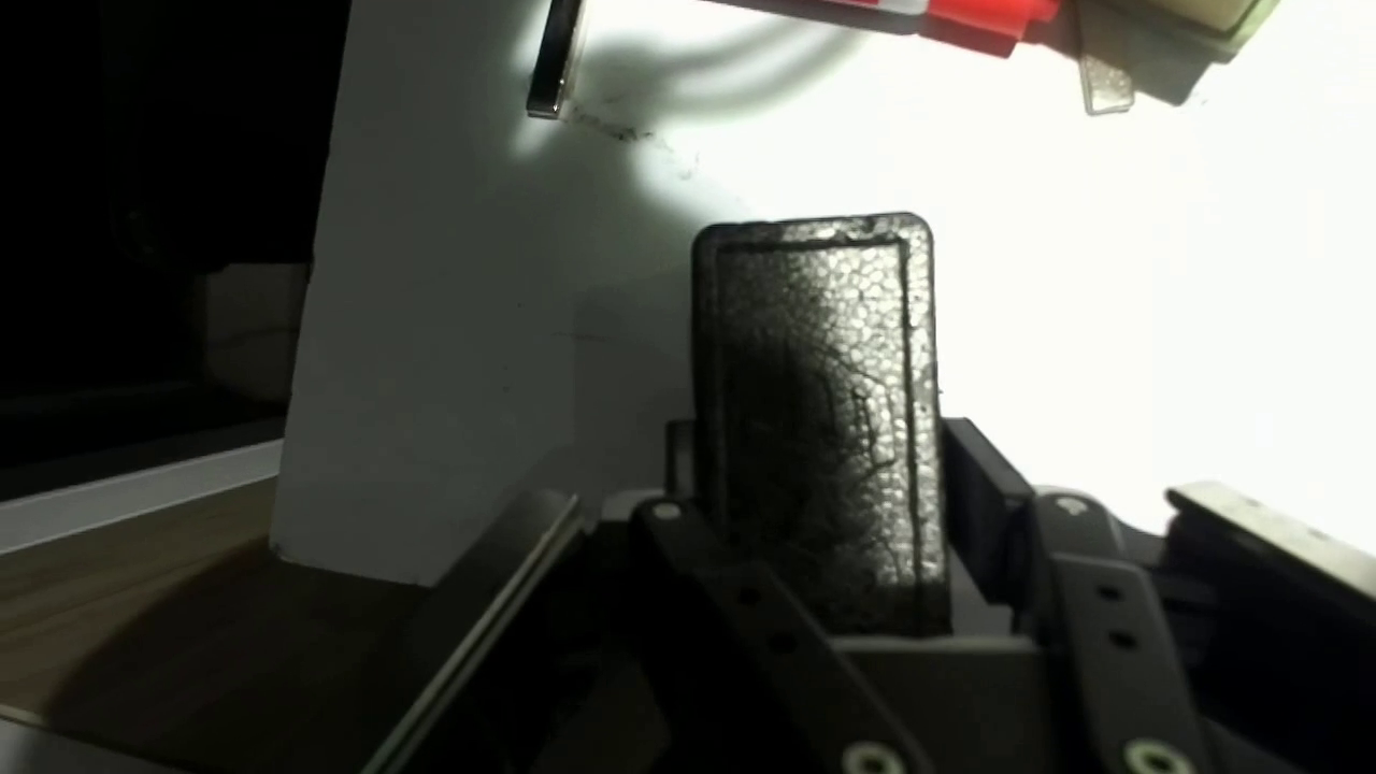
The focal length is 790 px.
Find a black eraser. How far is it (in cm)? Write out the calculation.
Pixel: (822, 429)
Opposite edges: (695, 434), (940, 422)
Size in the image = √((940 − 695)² + (434 − 422)²) = 245 px
Physical size ≈ 4.5 cm
Distance = focal length × physical size / size in the image = 790 × 4.5 / 245 = 14.5 cm
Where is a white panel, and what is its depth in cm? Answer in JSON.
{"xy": [1130, 323], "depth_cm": 18.3}
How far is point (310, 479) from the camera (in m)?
0.233
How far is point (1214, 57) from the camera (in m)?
0.178
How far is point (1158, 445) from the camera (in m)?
0.181
